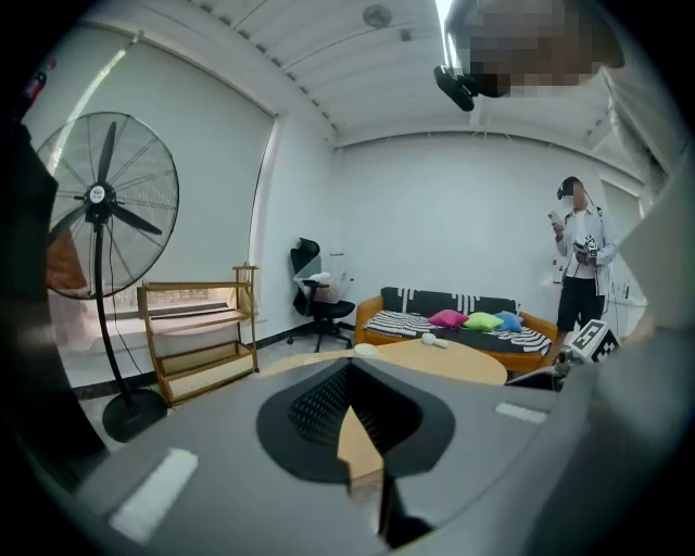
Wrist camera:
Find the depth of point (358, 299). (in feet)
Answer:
6.9 feet
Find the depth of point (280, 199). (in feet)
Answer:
4.8 feet
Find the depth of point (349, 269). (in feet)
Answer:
7.1 feet
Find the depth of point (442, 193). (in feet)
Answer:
5.4 feet
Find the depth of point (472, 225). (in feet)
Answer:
5.0 feet
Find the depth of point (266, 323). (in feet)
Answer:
4.8 feet
